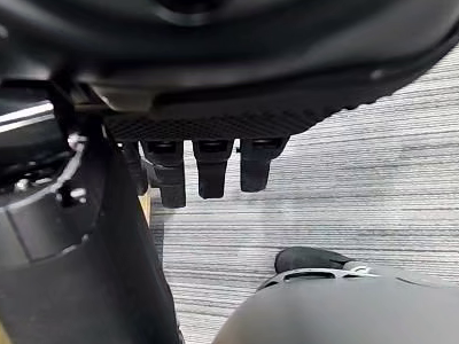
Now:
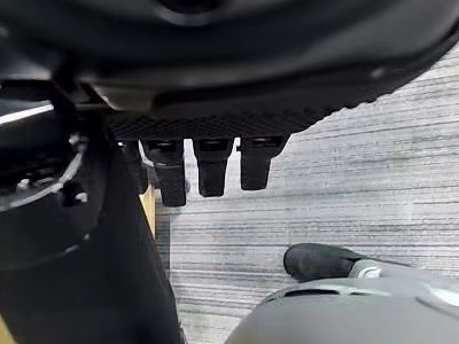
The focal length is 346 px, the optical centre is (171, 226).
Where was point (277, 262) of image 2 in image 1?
[268, 263]
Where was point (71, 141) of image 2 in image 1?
on the gripper
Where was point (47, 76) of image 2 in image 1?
on the gripper
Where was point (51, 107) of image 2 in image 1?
on the gripper
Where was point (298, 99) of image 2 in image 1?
on the gripper
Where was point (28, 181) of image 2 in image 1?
on the gripper
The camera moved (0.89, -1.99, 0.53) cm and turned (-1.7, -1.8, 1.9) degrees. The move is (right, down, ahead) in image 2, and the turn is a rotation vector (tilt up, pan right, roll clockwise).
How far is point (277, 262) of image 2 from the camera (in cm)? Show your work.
Match in image 1: (268, 263)
Lens distortion: small
Without the rotation = (268, 263) rotated by (1.7, 1.8, -1.9) degrees = (281, 250)
Parallax in y = 250 - 262 = -12 px
Pixels from centre = 250 - 226 = 24 px
Depth = (focal length * move down - pixels from centre * move ahead) / parallax = (346 * (-1.99) - 24 * 0.53) / (-12) = (-688.54 - 12.72) / (-12) = -701.26 / (-12) = 58.4 cm
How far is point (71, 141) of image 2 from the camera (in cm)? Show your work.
Match in image 1: it moves with the camera, so can't triangulate
Depth: about 6.1 cm
